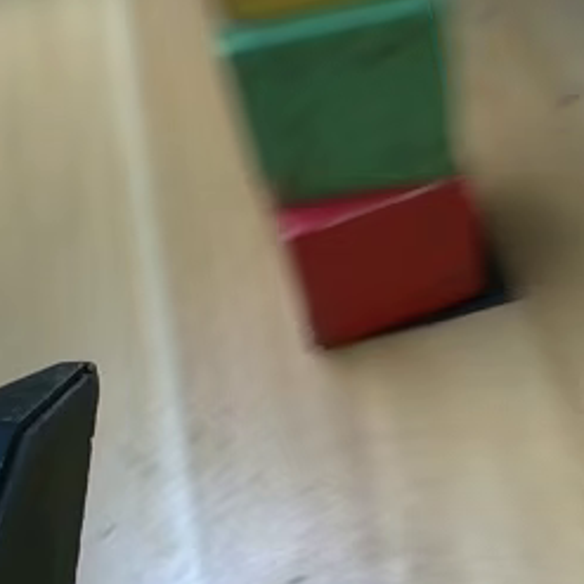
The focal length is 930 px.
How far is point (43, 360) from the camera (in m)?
0.225
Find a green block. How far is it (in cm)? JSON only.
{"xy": [341, 86], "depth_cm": 16.0}
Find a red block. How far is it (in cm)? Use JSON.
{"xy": [384, 258], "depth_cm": 19.3}
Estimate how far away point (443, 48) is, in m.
0.156
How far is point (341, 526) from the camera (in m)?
0.187
